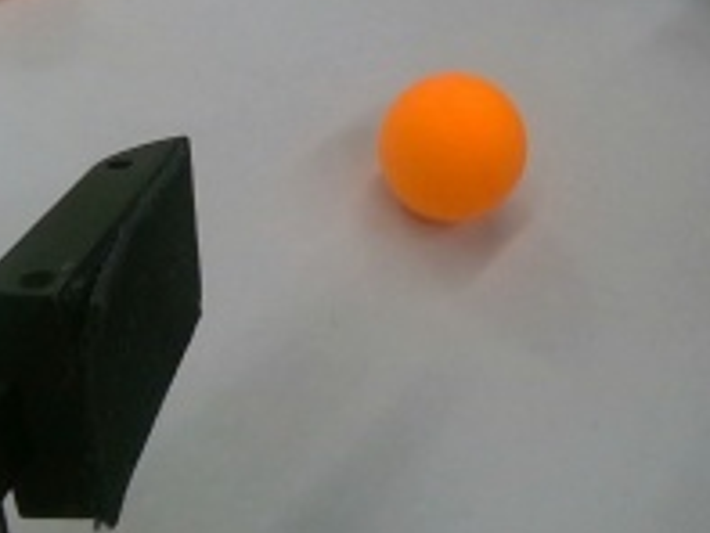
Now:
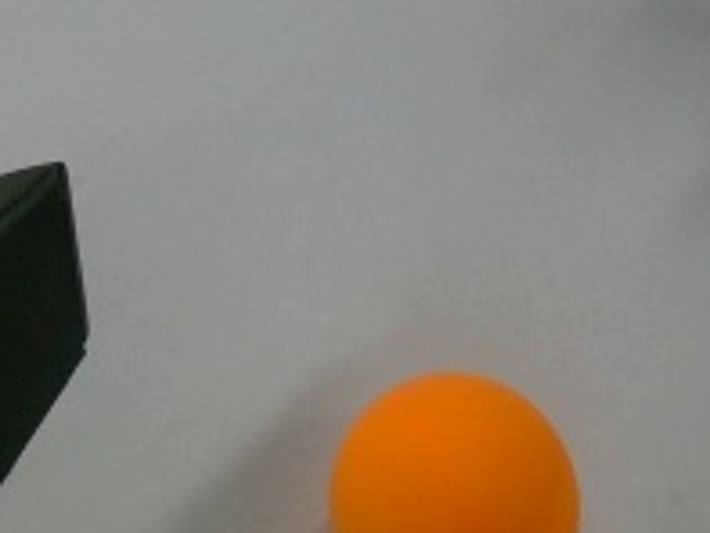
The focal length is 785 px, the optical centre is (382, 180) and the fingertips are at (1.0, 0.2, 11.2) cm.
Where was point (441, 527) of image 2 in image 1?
[448, 148]
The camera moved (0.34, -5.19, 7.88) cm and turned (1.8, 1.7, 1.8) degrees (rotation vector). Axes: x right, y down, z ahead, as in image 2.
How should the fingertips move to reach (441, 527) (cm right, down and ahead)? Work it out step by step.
In image 1: (448, 148)
Lens distortion: small
Without the rotation = (448, 148) rotated by (-1.8, -1.7, -1.8) degrees = (424, 171)
Shift in y = 171 − 527 = -356 px
Pixels from centre = 171 − 180 = -9 px
Depth = (focal length × move down − pixels from centre × move ahead) / shift = (785 × (-5.19) − (-9) × 7.88) / (-356) = (-4074.15 − (-70.92)) / (-356) = -4003.23 / (-356) = 11.2 cm
Right of the camera = (x − centre x) × depth / focal length = (441 − 382) × 11.2 / 785 = 0.8 cm
Down from the camera = (y − centre y) × depth / focal length = (527 − 180) × 11.2 / 785 = 5.0 cm
From the fingertips = (right, down, depth) − fingertips = (0.8, 5.0, 11.2) − (1.0, 0.2, 11.2) = (-0.2, 4.8, 0.0) cm
If I closed now, would that point be between the fingertips? no
